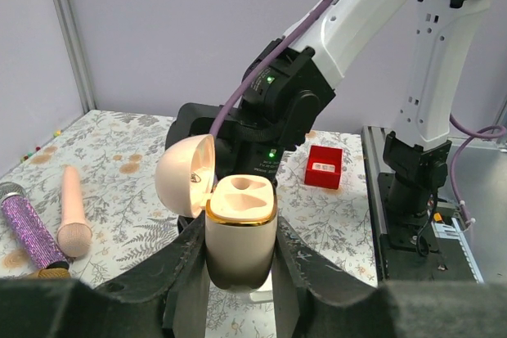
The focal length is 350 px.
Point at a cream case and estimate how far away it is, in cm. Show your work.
Pixel: (237, 204)
Opposite edges: (182, 140), (268, 273)
Size in pixels = sqrt((268 - 182)**2 + (273 - 140)**2) = 158 px
True size ~ 5.0 cm
Distance = focal length * true size / size in pixels = 350 * 5.0 / 158 = 11.1 cm
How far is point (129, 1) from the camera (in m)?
0.80
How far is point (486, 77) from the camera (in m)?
0.75
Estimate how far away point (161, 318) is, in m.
0.06
